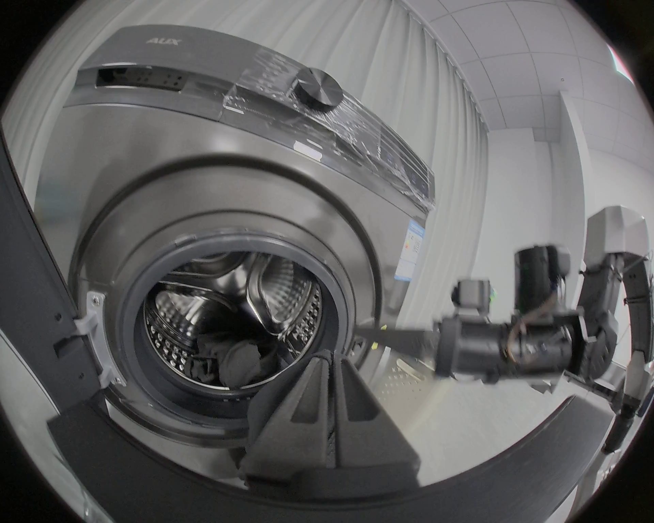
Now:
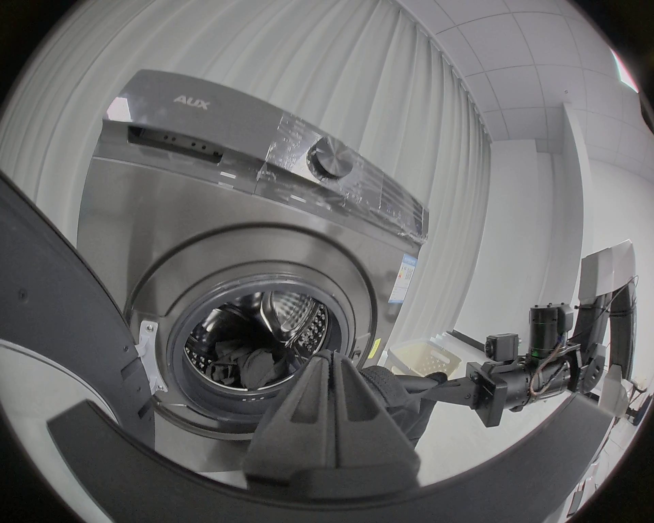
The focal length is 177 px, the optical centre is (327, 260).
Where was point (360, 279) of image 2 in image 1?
[359, 246]
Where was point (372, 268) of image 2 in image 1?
[373, 232]
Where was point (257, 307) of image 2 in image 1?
[243, 295]
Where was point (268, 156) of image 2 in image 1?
[239, 80]
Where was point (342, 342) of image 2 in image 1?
[340, 328]
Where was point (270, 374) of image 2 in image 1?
[256, 369]
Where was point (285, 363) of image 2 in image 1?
[275, 357]
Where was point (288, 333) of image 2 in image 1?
[280, 324]
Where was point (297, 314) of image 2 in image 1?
[290, 304]
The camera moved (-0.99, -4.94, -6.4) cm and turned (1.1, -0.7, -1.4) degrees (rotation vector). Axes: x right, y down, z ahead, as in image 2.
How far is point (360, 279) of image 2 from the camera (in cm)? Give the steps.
Same point in image 1: (359, 246)
Lens distortion: small
Without the rotation = (359, 246) rotated by (-1.1, 0.7, 1.4) degrees = (361, 250)
Disparity in y = 250 - 279 = -29 px
Pixels from centre = 250 - 260 = -10 px
Depth = (focal length × move down - pixels from centre × move ahead) / disparity = (177 × (-4.94) - (-10) × (-6.4)) / (-29) = (-874.38 - 64) / (-29) = -938.38 / (-29) = 32.4 cm
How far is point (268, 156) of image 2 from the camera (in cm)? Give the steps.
Same point in image 1: (239, 80)
Lens distortion: too large to triangulate
Depth ≈ 17.6 cm
